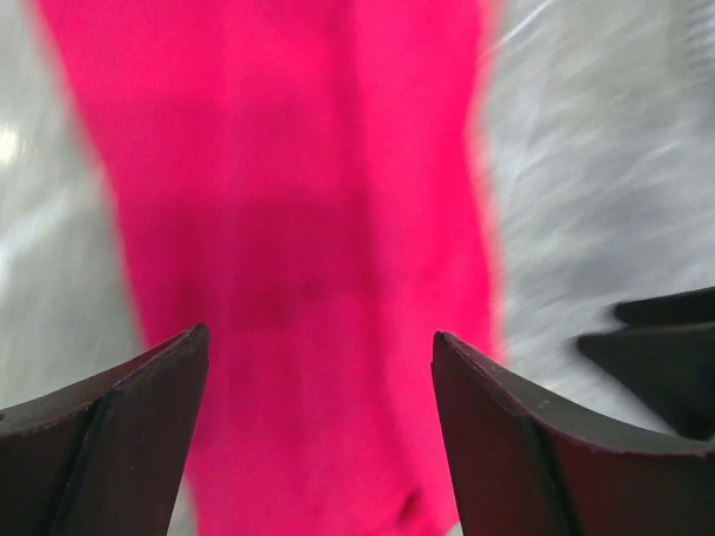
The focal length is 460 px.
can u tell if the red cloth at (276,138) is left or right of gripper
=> Left!
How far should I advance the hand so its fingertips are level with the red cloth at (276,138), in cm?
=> The red cloth at (276,138) is 10.4cm ahead.
